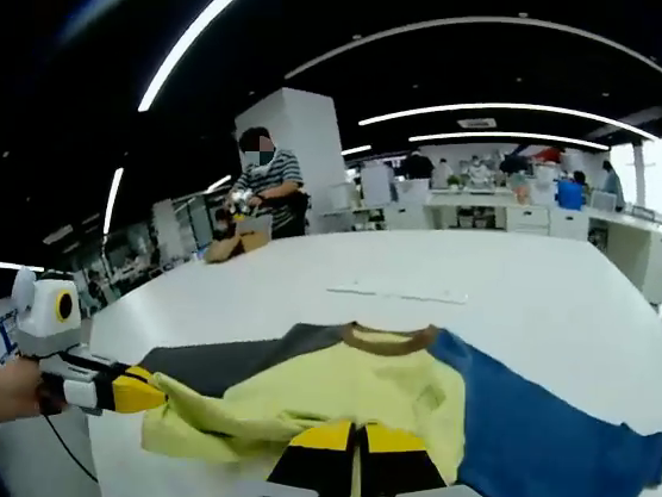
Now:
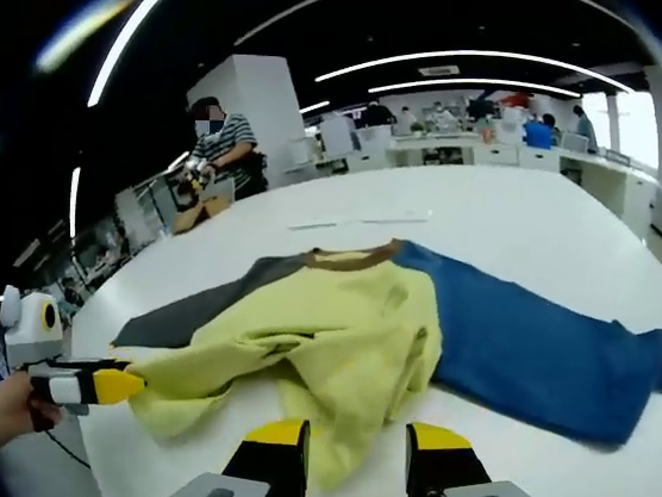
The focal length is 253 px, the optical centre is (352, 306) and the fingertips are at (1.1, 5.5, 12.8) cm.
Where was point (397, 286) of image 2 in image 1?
[430, 382]
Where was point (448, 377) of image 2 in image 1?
[464, 480]
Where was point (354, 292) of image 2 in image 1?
[388, 382]
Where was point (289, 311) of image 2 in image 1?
[325, 393]
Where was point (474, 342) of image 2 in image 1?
[491, 445]
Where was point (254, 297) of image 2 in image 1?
[290, 366]
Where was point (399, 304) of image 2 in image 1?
[431, 403]
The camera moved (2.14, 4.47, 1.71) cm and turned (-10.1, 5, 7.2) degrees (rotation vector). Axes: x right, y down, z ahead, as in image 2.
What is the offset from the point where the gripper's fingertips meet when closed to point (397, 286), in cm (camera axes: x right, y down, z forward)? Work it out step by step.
In image 1: (430, 382)
Lens distortion: too large to triangulate
Depth by eye ~ 23.0 cm
Right of the camera = (x - centre x) * depth / focal length = (397 - 352) * 23.0 / 253 = 4.1 cm
Down from the camera = (y - centre y) * depth / focal length = (286 - 306) * 23.0 / 253 = -1.8 cm
Offset = (right, down, depth) - fingertips = (4.1, -1.8, 23.0) - (1.1, 5.5, 12.8) = (3.0, -7.3, 10.2) cm
Is that point where the fingertips would close? no
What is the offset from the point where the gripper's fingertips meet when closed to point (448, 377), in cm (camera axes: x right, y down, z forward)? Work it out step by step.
In image 1: (464, 480)
Lens distortion: too large to triangulate
Depth by eye ~ 16.3 cm
Right of the camera ~ 6.7 cm
Down from the camera ~ 5.0 cm
Offset = (right, down, depth) - fingertips = (6.7, 5.0, 16.3) - (1.1, 5.5, 12.8) = (5.6, -0.5, 3.5) cm
Is that point where the fingertips would close? no
